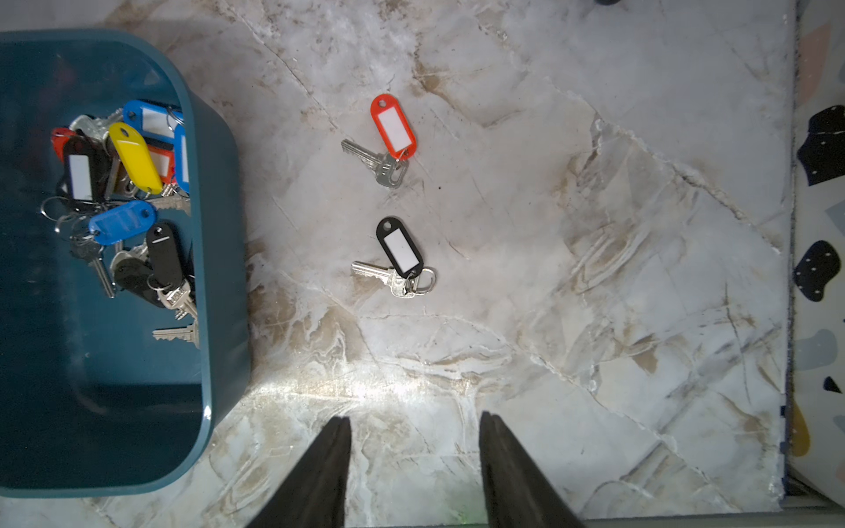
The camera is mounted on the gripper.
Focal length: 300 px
(1) To keep the red-tagged key located at 385,111 from colliding with the blue tag located at 127,221, which sideways direction in the image should it not be moved, right or left?
Solution: left
(2) If someone wants the gripper to touch the blue tag located at 127,221, which way, right or left, should they move it in the camera's view?
Solution: left
(3) If the red-tagged key located at 385,111 is towed to the left on screen, is it being pulled toward the yellow tag located at 130,145?
Solution: yes
